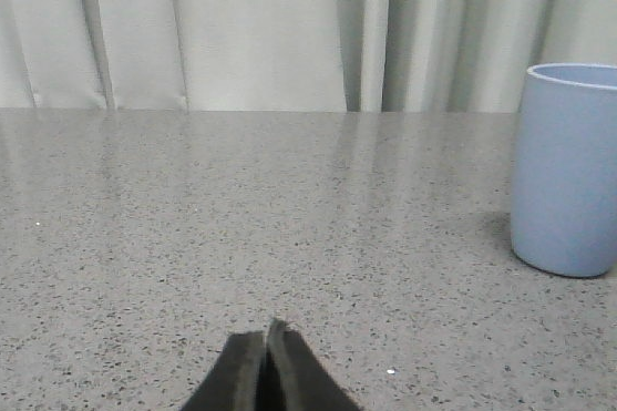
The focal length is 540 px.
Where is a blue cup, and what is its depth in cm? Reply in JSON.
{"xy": [567, 167], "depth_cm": 27.3}
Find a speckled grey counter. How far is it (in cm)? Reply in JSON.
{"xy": [130, 244], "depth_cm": 33.5}
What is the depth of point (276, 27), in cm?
62.3
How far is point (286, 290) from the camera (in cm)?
28.7
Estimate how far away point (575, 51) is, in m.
0.665
